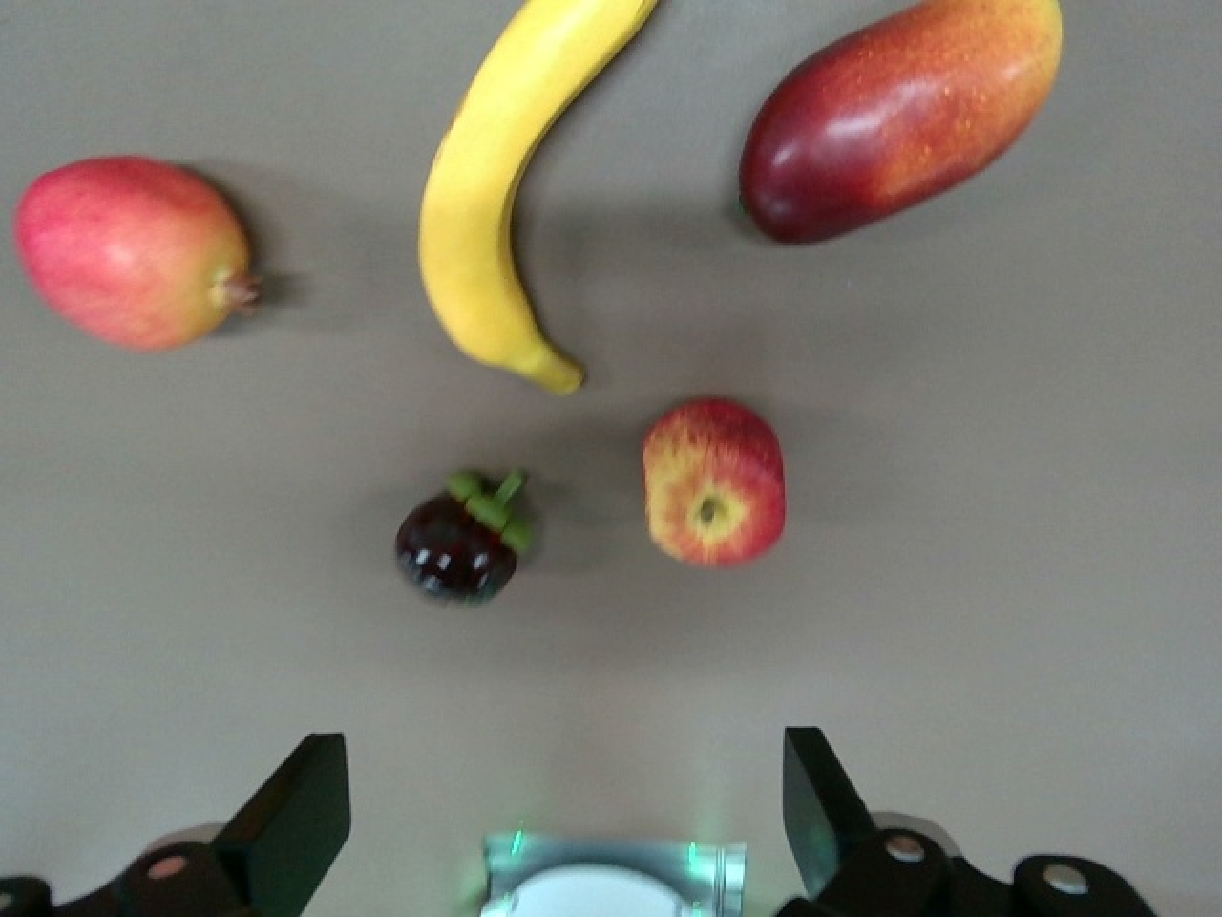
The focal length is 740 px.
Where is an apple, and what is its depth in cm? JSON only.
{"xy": [713, 482], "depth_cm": 31.8}
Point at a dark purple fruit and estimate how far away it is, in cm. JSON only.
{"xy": [459, 543], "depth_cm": 36.1}
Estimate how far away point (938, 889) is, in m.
0.096
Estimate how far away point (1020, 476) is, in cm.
37.2
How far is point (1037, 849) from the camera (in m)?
0.514
